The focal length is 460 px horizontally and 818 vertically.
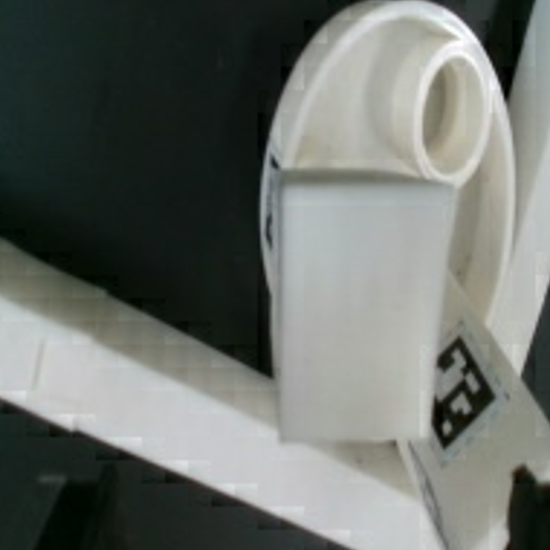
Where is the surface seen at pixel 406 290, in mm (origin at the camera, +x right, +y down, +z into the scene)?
(28, 2, 97)

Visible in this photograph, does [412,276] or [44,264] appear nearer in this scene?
[412,276]

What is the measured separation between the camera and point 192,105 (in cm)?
18.6

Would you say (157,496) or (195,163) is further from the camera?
(157,496)

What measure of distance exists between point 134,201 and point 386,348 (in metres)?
0.124

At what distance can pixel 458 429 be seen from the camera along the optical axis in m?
0.151

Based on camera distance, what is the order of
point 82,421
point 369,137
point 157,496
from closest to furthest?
point 82,421 → point 369,137 → point 157,496

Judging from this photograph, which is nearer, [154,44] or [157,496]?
[154,44]

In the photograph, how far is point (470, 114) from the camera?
179 mm

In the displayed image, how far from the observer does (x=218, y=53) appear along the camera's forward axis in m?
0.184

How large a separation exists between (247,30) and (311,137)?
0.116 ft

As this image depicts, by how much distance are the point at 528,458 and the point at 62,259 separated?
0.173 meters

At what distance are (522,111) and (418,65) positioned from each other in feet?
0.198

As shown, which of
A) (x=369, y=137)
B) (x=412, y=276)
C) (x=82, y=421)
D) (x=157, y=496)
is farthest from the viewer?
(x=157, y=496)

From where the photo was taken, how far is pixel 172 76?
183 mm

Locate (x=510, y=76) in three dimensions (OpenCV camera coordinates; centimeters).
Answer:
(10.8, -5.1, 20.7)

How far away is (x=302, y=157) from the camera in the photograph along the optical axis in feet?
0.600

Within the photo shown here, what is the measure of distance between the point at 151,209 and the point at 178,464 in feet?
0.195

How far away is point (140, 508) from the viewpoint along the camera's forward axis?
8.37 inches

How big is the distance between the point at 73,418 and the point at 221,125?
0.276 ft

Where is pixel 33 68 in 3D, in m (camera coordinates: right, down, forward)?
(-0.091, -0.044, 0.174)

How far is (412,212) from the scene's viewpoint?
93 millimetres

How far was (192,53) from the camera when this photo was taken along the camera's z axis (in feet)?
0.600
